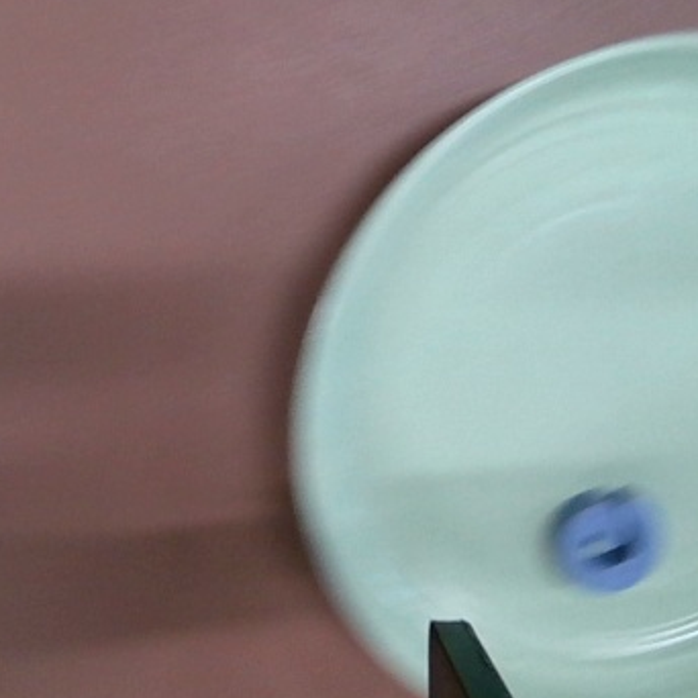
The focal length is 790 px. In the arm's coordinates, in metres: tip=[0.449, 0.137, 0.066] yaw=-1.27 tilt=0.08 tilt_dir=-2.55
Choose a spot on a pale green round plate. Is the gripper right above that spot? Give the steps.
Pale green round plate: pixel (643, 247)
Spot straight below the gripper: (202, 502)
Gap right in the image ≈ 0.127 m
Gap up in the image ≈ 0.074 m
Image right, in the arm's axes = (cos(yaw), sin(yaw)) = (cos(-1.27), sin(-1.27)) = (0.296, -0.955)
Image up, in the arm's axes = (-sin(yaw), cos(yaw)) = (0.955, 0.296)
Move = gap right * image right + gap up * image up = 0.127 * (0.296, -0.955) + 0.074 * (0.955, 0.296) = (0.108, -0.099) m
New position = tip + move = (0.449, 0.137) + (0.108, -0.099) = (0.557, 0.038) m
Distance to move = sqrt(0.108^2 + (-0.099)^2) = 0.147 m
Lined up (within 0.02 m)? 0.147 >= 0.02, so no
